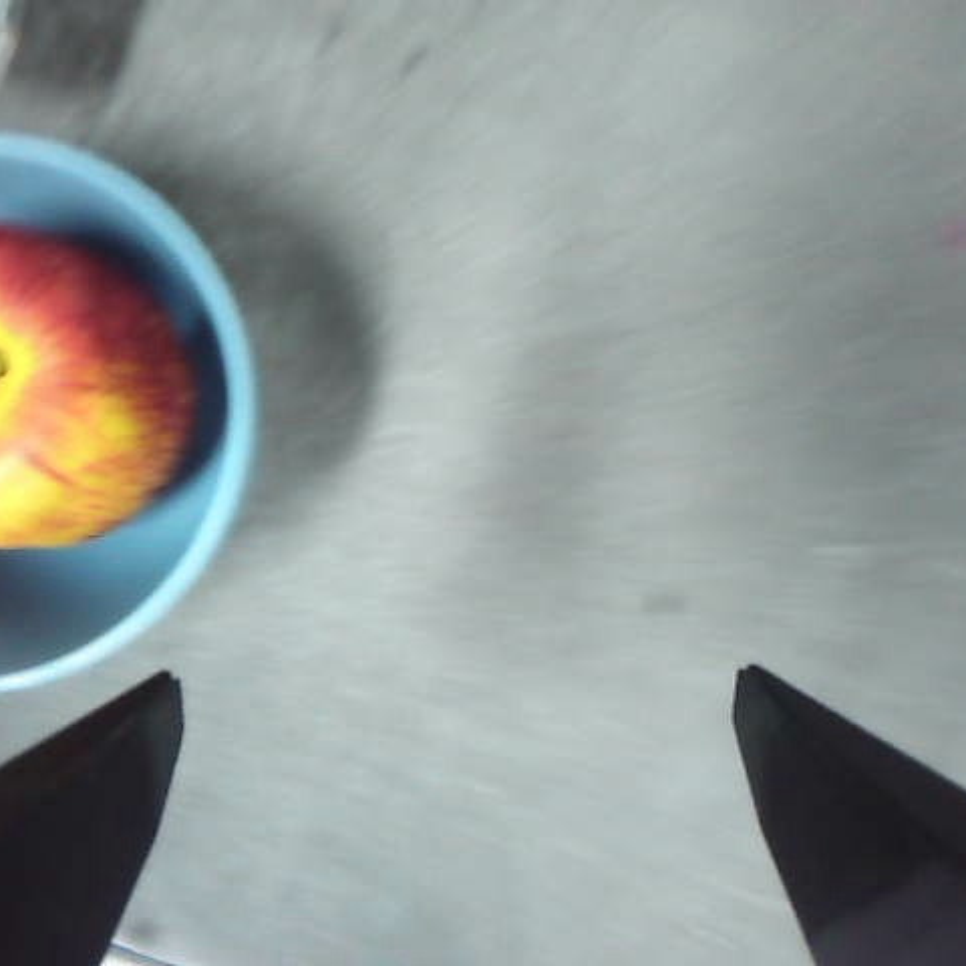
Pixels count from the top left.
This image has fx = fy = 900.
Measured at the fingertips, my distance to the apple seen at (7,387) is 12 cm.
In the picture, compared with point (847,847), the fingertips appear higher.
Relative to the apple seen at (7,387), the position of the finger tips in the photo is lower.
